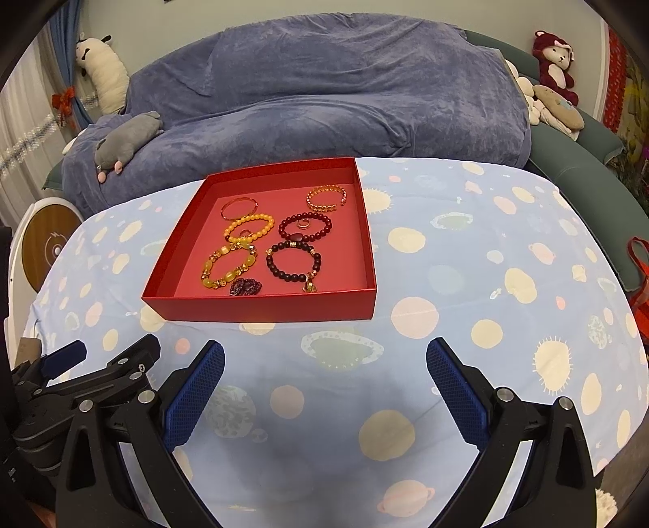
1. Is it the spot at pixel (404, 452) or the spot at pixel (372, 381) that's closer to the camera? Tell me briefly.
Closer: the spot at pixel (404, 452)
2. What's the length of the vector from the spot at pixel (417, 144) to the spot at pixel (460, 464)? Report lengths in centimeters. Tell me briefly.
~90.1 cm
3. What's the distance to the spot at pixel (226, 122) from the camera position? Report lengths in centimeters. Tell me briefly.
It's 85.1 cm away.
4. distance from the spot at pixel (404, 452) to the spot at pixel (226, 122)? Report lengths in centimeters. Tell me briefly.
Estimated: 114.2 cm.
